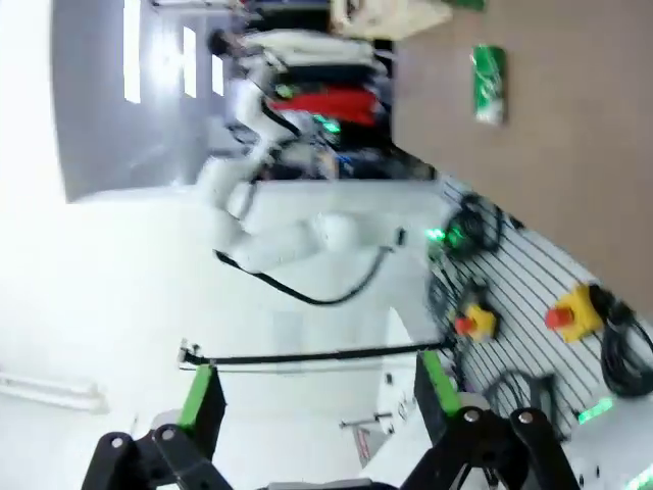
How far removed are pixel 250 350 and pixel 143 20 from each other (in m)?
3.121

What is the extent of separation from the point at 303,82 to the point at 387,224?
4.486 ft

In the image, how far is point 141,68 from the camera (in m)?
2.781

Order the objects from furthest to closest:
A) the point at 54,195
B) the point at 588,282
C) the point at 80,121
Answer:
1. the point at 80,121
2. the point at 54,195
3. the point at 588,282

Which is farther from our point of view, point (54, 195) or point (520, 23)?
point (54, 195)

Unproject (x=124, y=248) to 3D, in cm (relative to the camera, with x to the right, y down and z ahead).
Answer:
(-113.8, -2.5, 185.3)

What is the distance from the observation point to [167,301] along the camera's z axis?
2.005 metres

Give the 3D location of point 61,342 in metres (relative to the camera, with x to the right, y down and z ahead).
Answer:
(-1.878, 0.632, 2.062)

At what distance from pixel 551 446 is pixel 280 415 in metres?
2.716

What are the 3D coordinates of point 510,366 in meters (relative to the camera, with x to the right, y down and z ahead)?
(0.433, 0.269, 0.763)

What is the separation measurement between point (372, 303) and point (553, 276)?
1.538m

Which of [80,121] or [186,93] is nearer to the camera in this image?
[80,121]

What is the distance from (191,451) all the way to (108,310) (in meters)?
2.345

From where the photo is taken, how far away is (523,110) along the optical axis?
484 millimetres

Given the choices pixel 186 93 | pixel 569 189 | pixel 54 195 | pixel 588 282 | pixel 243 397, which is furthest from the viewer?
pixel 186 93

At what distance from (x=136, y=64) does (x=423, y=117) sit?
2954 mm

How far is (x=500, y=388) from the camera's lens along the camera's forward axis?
2.582ft

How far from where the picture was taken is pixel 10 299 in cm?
187.0

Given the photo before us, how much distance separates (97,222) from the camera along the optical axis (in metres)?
1.778

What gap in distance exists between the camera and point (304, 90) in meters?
2.021

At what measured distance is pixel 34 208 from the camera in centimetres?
169.1

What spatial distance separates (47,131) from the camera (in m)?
1.549

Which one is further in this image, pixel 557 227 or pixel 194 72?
pixel 194 72
